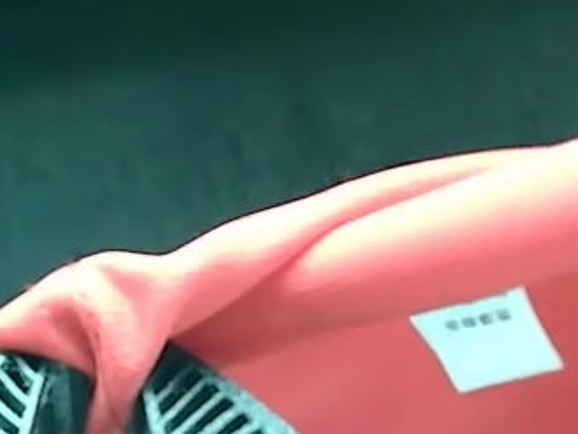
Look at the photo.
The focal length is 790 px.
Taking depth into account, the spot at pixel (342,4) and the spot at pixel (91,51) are 14.6 centimetres apart.
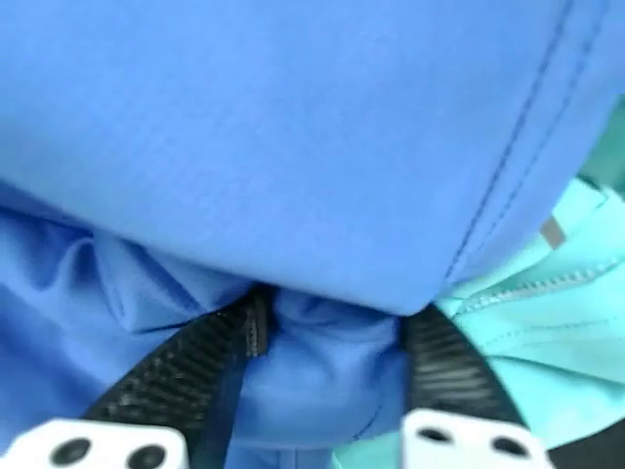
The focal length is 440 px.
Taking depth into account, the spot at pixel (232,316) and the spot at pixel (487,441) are 6.4 centimetres apart.
